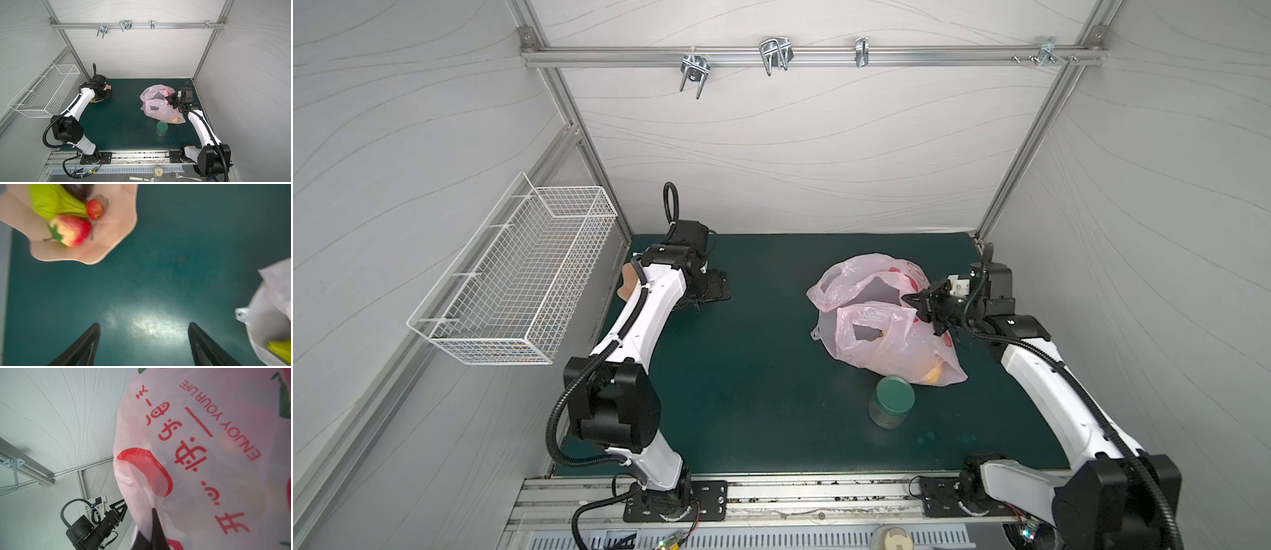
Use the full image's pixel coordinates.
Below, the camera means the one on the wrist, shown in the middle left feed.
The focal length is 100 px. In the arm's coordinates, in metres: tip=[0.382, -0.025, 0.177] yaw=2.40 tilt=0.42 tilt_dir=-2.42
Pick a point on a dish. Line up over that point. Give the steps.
Dish: at (119, 231)
Spot straight below the gripper: (139, 290)
Gap right in the picture ≈ -0.043 m
Gap up in the picture ≈ 0.126 m
Picture right, in the arm's axes = (cos(yaw), sin(yaw)) = (cos(2.40), sin(2.40)) = (-0.737, 0.675)
Picture up, in the arm's axes = (-sin(yaw), cos(yaw)) = (-0.675, -0.737)
Move = gap right · picture right + gap up · picture up = -0.043 · (-0.737, 0.675) + 0.126 · (-0.675, -0.737) = (-0.053, -0.122) m
New position = tip + move = (0.382, -0.025) + (-0.053, -0.122) = (0.329, -0.147) m
Length of the move = √((-0.053)² + (-0.122)²) = 0.133 m
Already lined up (within 0.02 m)? 0.133 ≥ 0.02, so no
